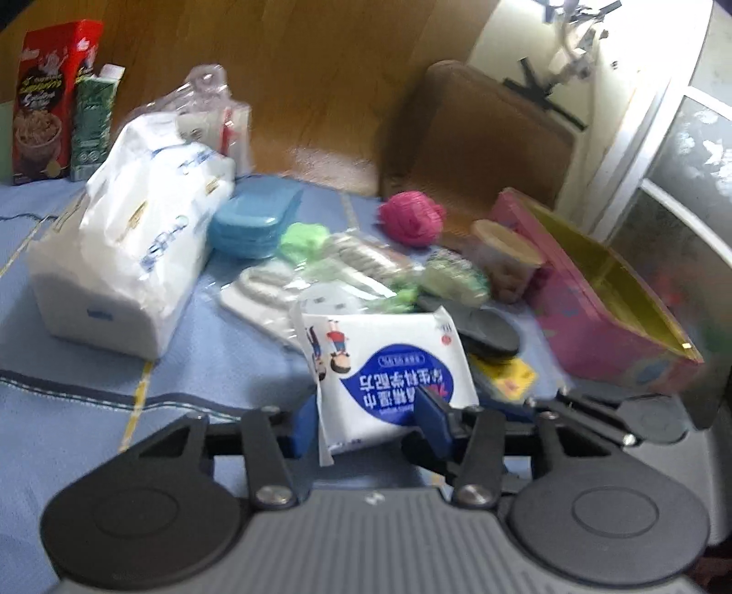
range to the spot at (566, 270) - 30.0cm
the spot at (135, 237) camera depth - 13.3cm
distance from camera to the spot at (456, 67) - 39.1cm
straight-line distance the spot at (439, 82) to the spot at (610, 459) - 49.6cm
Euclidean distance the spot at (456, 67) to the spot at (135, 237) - 47.4cm
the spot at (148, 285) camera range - 13.2cm
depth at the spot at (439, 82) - 39.8cm
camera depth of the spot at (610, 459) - 6.0cm
